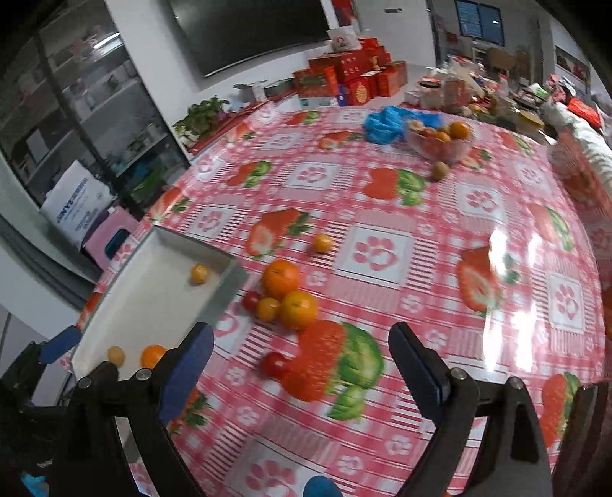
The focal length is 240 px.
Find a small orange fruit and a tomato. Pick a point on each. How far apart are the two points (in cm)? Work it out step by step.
Small orange fruit: at (298, 307), depth ≈ 19.0 cm
Tomato: at (275, 363), depth ≈ 18.1 cm
Gap across the image ≈ 5.0 cm
Depth gap = 19.0 - 18.1 = 0.9 cm
Distance = √(gap across the image² + depth gap²) = √(5.0² + 0.9²) = 5.1 cm
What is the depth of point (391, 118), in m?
0.36
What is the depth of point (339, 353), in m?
0.19
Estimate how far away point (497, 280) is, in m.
0.18
